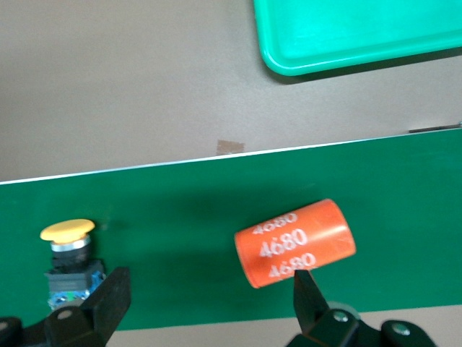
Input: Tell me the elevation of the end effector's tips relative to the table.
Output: I'd estimate 5.9 inches.
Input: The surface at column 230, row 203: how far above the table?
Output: Its height is 2.7 inches.
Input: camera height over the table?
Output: It's 12.0 inches up.
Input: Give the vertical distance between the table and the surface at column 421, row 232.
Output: Its height is 2.7 inches.
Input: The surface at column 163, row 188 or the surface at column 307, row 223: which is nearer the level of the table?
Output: It's the surface at column 163, row 188.
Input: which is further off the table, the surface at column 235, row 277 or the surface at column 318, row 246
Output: The surface at column 318, row 246 is higher.
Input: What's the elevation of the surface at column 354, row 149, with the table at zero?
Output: Its height is 2.7 inches.
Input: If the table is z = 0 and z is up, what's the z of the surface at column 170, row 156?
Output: Its height is 0.0 inches.
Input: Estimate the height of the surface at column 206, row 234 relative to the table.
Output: Its height is 2.7 inches.
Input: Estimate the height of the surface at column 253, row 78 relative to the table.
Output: It's 0.0 inches up.
